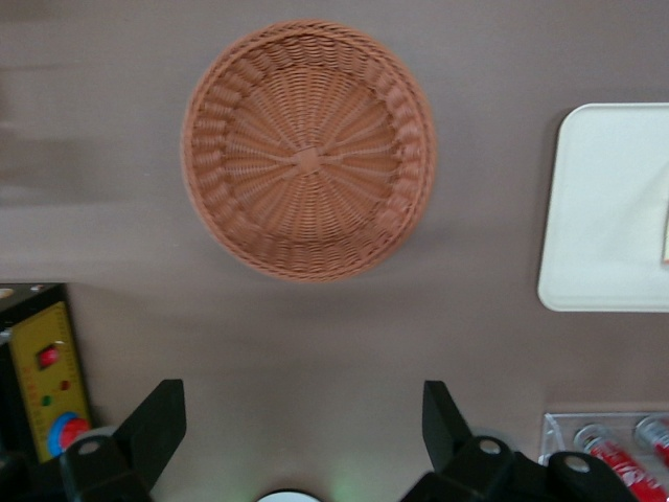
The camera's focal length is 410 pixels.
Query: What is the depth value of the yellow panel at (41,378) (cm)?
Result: It's 52.3 cm away.
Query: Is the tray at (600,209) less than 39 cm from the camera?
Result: No.
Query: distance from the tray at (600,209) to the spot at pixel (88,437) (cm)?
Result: Best guess: 58.5 cm.
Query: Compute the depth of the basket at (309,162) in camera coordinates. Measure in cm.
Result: It's 50.7 cm away.
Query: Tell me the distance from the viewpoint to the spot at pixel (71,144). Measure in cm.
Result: Roughly 52.5 cm.
